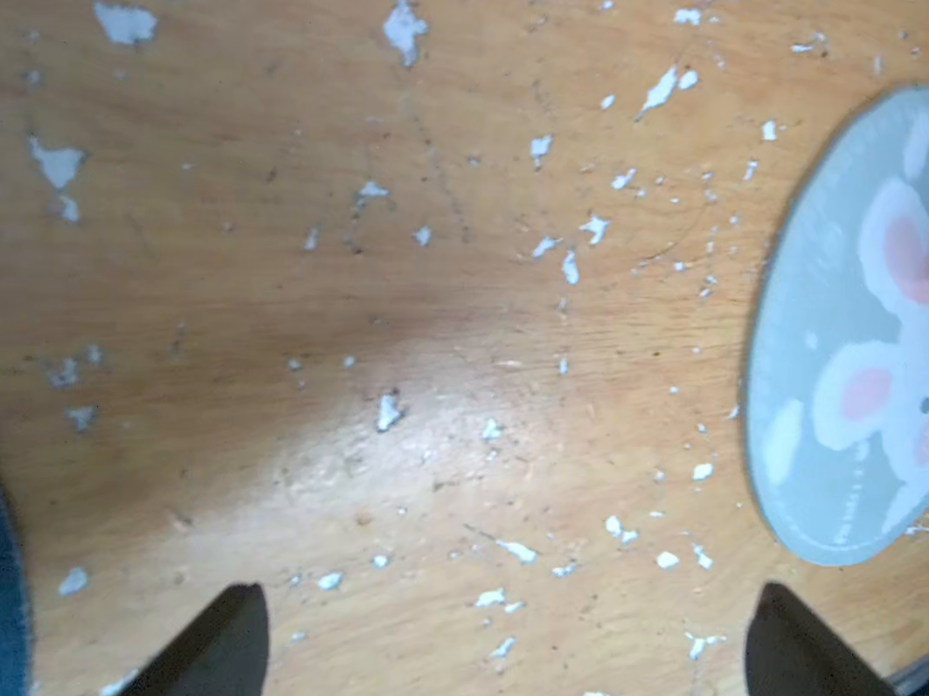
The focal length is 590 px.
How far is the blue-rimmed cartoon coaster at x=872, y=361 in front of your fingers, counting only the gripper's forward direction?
12.3 cm
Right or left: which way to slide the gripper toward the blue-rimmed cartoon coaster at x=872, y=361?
right
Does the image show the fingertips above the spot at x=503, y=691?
yes
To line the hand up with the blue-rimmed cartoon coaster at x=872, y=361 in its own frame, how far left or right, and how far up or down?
right: 14.9 cm / down: 4.0 cm
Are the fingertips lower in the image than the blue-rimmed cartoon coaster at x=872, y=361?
yes
